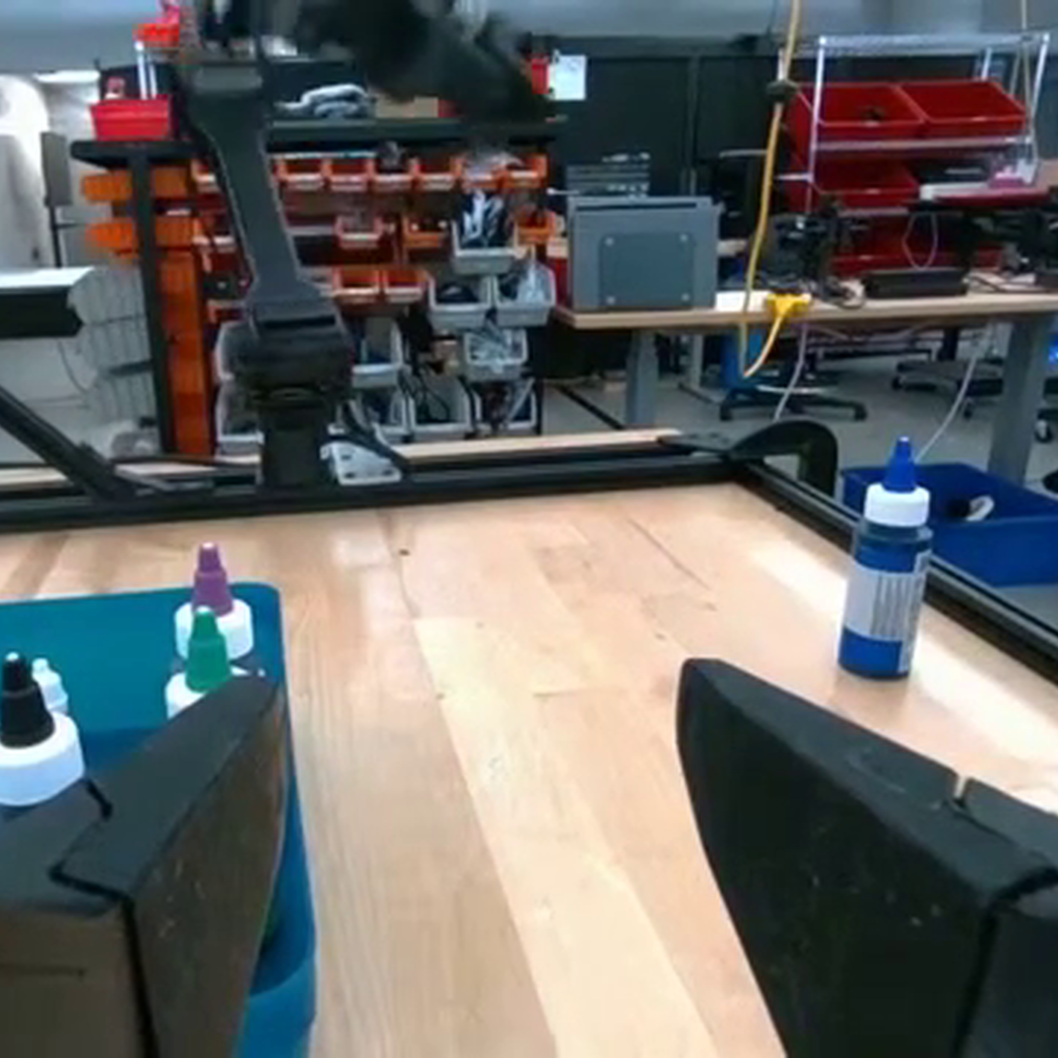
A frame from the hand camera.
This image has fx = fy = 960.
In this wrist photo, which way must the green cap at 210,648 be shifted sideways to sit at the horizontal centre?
right
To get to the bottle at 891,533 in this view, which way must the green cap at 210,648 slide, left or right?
right
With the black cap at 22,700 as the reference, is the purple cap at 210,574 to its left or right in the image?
right
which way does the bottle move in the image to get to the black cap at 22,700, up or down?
down
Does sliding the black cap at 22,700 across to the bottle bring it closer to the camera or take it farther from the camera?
farther
